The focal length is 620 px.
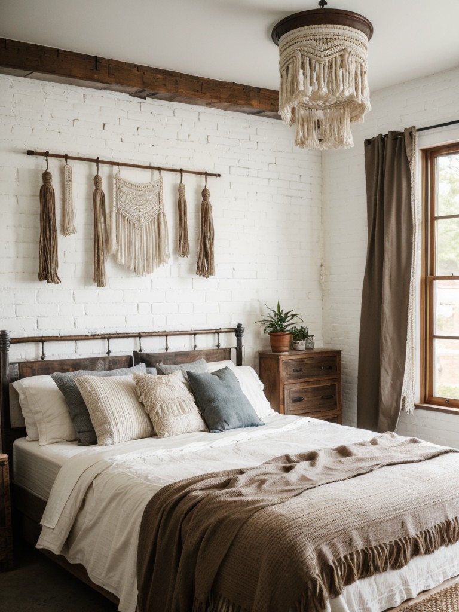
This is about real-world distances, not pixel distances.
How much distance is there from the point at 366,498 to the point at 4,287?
8.46 feet

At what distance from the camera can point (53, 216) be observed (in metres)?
3.97

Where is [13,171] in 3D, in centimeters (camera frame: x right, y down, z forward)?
(-137, -85, 391)

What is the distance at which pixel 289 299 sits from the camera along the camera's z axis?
17.1 ft

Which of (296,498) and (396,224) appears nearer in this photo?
(296,498)

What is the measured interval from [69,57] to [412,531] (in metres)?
3.39

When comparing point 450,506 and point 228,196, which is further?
point 228,196

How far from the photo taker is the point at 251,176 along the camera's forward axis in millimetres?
4996

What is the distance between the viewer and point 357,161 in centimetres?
509

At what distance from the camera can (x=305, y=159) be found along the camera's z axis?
17.5ft

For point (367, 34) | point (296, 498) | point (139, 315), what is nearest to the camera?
point (296, 498)

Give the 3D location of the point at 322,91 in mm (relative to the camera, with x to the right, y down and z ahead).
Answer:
(444, -1026, 2947)

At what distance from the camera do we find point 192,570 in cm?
223

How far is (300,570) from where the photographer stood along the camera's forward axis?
201 cm

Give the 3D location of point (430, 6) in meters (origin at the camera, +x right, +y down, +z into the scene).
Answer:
(1.11, -1.66, 3.43)

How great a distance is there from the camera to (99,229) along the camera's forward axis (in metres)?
4.17

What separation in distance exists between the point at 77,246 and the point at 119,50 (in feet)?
4.24

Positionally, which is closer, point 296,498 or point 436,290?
point 296,498

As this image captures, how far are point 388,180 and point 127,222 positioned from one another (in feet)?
6.49

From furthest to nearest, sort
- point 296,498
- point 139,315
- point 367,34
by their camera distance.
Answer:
1. point 139,315
2. point 367,34
3. point 296,498

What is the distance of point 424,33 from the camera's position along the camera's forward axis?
3779 millimetres

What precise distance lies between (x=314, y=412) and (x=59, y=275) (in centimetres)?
219

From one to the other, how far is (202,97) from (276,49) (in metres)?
0.70
